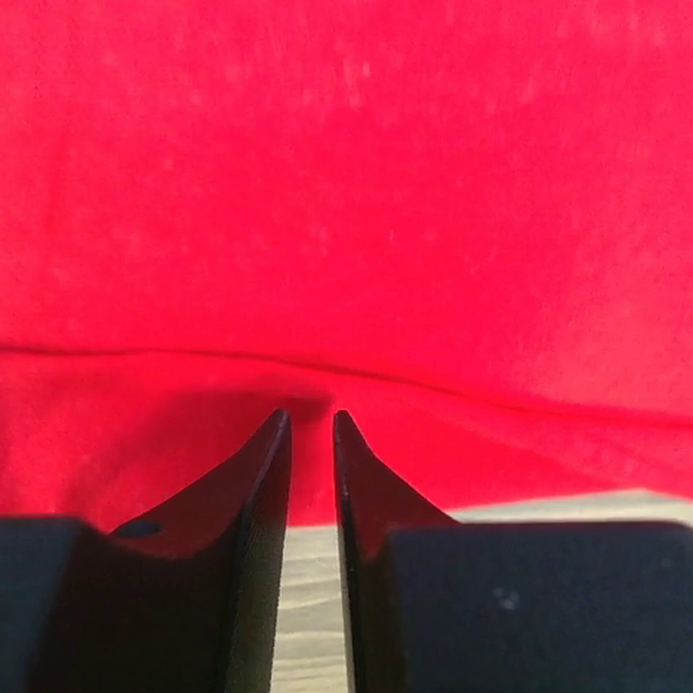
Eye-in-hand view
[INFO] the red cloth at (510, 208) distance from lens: 0.163 m
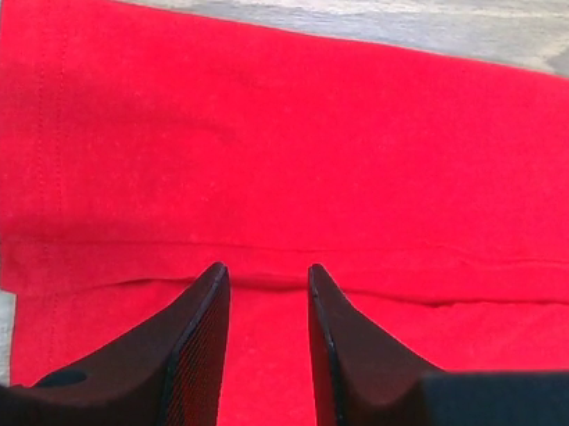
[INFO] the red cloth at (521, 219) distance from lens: 0.277 m
